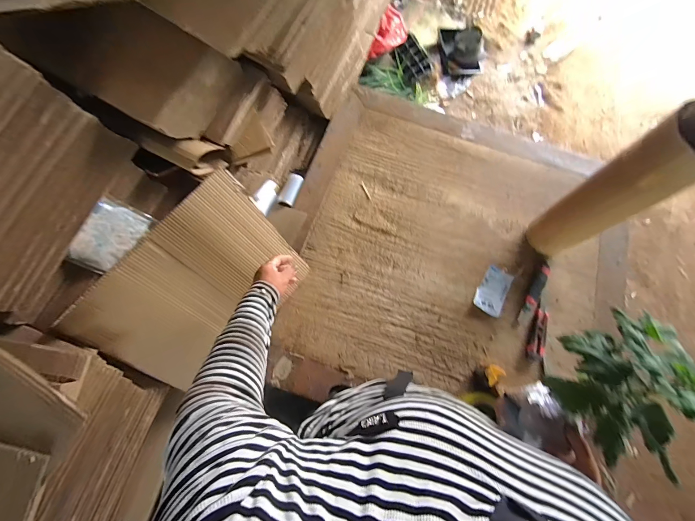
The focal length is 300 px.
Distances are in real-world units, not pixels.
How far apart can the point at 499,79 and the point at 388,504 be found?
2.21 metres

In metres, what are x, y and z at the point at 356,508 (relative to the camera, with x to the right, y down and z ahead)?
(0.006, 0.164, 0.200)

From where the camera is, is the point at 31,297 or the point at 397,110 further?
the point at 397,110

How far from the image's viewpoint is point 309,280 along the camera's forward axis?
0.82 meters

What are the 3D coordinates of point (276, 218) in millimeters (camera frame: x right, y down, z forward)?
(-198, -117, 848)

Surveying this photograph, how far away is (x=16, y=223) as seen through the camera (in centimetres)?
45.4

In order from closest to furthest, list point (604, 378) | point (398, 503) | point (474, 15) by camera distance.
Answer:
point (398, 503) → point (604, 378) → point (474, 15)

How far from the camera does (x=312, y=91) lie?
873mm

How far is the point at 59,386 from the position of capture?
0.46m

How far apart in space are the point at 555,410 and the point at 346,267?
1.765ft

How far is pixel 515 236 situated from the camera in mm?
886

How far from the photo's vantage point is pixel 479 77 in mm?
1757

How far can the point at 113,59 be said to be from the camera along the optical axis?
1.761ft

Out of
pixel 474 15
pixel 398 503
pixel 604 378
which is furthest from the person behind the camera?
pixel 474 15

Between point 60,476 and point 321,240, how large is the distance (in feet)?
2.23

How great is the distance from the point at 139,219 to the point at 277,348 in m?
0.42

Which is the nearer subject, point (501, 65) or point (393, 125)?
point (393, 125)

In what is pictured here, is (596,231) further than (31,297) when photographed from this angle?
Yes

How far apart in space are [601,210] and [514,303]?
29.6 cm

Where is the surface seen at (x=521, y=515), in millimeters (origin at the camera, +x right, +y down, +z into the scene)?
(117, 171, 202)

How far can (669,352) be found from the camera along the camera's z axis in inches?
14.92

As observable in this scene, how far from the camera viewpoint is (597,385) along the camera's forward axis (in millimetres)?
406

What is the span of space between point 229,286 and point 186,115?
0.36m
